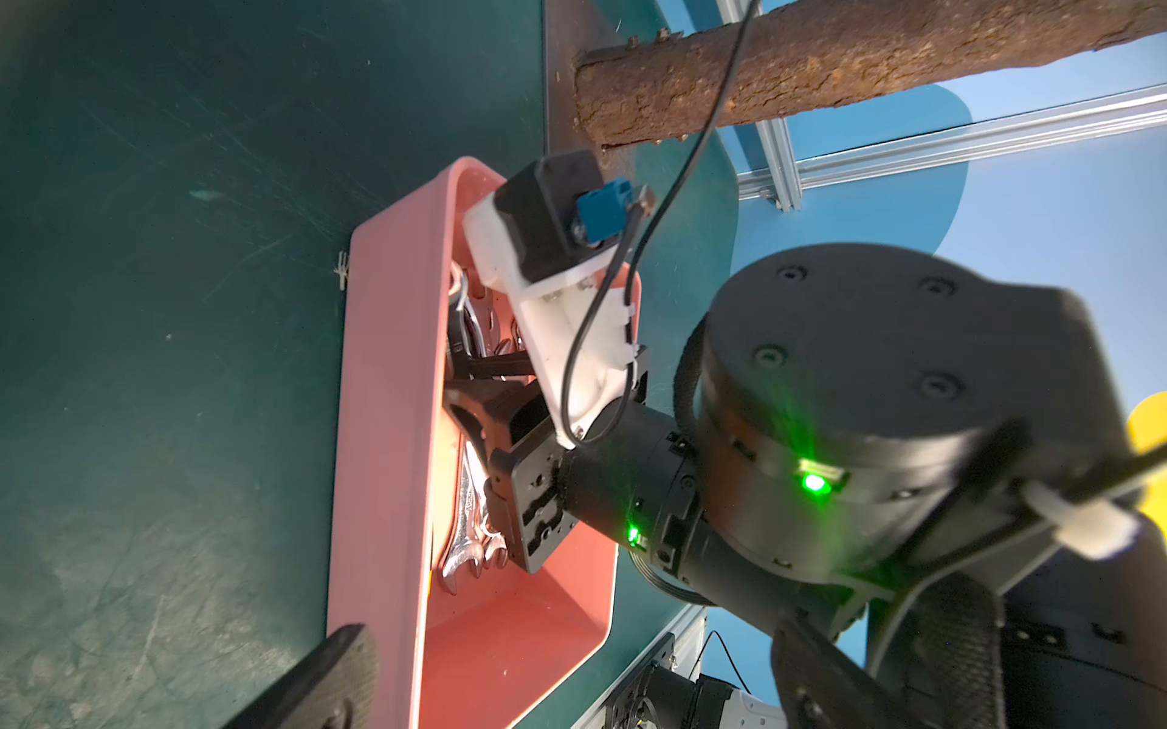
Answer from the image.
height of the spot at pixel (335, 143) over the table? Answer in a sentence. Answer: Measured up from the table, the spot at pixel (335, 143) is at 0.000 metres.
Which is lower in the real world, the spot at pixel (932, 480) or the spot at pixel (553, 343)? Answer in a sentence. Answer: The one that's lower is the spot at pixel (553, 343).
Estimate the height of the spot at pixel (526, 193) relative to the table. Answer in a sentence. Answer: The spot at pixel (526, 193) is 0.115 metres above the table.
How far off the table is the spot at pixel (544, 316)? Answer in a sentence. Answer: Measured up from the table, the spot at pixel (544, 316) is at 0.113 metres.
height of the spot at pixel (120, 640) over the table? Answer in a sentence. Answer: The spot at pixel (120, 640) is 0.000 metres above the table.
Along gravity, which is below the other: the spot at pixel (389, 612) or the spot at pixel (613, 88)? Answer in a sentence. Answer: Of the spot at pixel (389, 612) and the spot at pixel (613, 88), the spot at pixel (613, 88) is lower.
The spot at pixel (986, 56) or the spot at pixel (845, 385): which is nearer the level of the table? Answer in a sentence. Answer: Of the spot at pixel (986, 56) and the spot at pixel (845, 385), the spot at pixel (845, 385) is lower.
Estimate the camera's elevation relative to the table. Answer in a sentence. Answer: The camera is 0.203 metres above the table.
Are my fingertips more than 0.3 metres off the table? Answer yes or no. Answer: no
